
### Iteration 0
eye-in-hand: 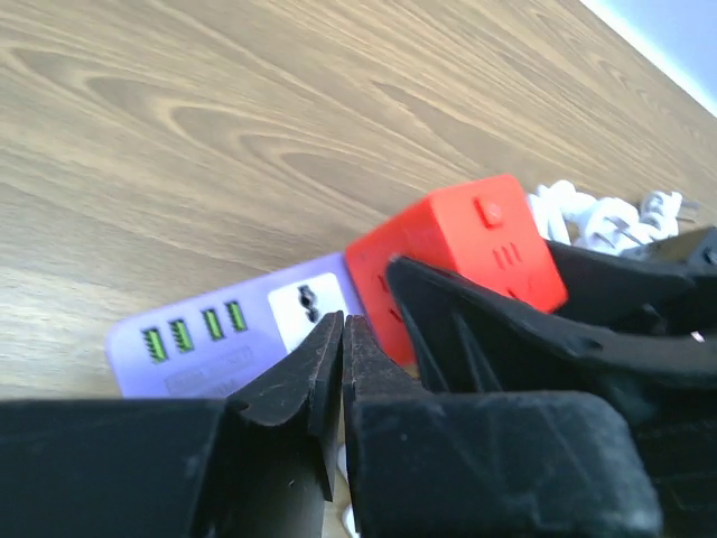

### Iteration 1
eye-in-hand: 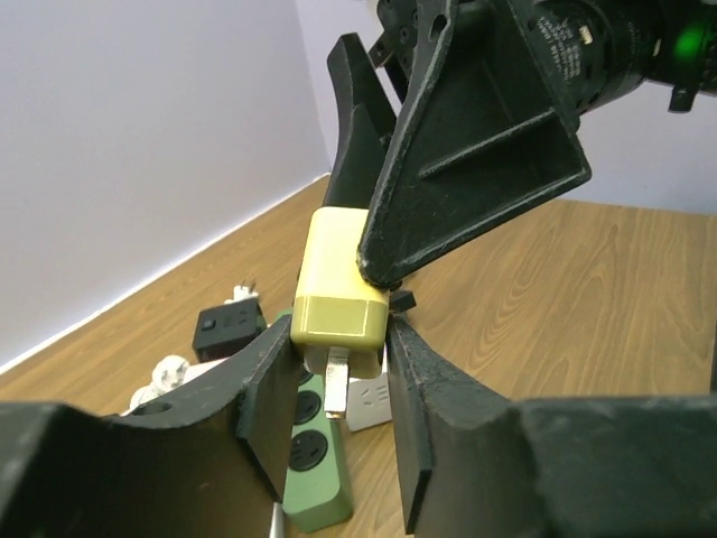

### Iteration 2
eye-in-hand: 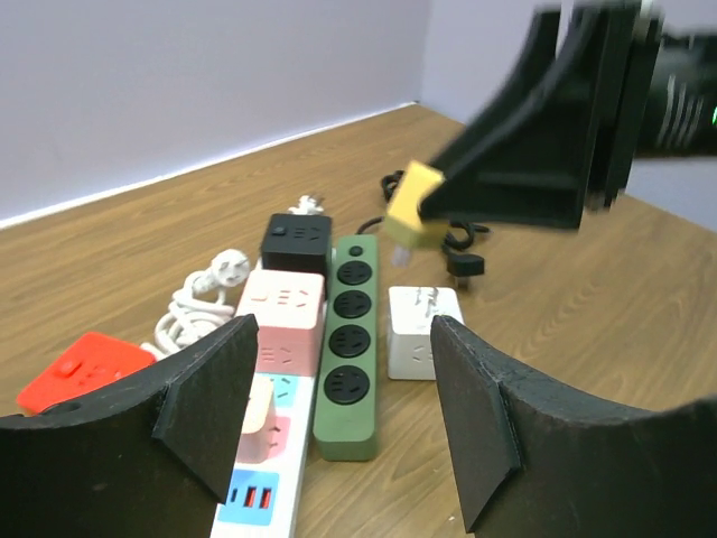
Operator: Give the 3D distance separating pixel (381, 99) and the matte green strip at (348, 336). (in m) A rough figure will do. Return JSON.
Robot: {"answer_m": 0.63}
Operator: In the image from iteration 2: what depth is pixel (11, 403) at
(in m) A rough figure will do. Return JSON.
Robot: {"answer_m": 0.35}
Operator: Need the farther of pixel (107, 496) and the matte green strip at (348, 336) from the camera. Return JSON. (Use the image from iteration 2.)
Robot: {"answer": "matte green strip at (348, 336)"}
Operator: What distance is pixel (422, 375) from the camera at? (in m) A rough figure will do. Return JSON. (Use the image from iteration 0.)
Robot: {"answer_m": 0.16}
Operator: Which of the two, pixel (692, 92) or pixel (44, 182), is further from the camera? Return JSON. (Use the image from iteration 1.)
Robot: {"answer": "pixel (44, 182)"}
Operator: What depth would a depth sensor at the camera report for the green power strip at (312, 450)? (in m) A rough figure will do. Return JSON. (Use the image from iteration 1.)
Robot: {"answer_m": 0.34}
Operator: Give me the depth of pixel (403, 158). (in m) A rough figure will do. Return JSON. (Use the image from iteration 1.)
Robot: {"answer_m": 0.13}
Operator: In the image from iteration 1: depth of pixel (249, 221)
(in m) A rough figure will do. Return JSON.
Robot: {"answer_m": 0.83}
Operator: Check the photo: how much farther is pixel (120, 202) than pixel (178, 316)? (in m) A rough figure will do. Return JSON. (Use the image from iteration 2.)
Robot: {"answer_m": 0.22}
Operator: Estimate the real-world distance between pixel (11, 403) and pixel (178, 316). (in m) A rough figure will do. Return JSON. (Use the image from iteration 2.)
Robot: {"answer_m": 0.15}
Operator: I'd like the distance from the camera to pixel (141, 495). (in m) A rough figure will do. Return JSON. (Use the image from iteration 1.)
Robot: {"answer_m": 0.05}
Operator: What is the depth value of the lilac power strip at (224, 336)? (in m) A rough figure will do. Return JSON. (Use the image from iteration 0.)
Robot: {"answer_m": 0.17}
